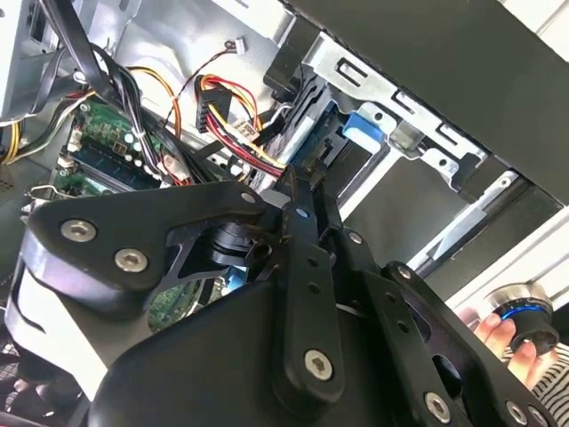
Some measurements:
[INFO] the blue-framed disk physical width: 0.4 inches
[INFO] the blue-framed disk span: 0.7 inches
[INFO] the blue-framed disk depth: 5.8 inches
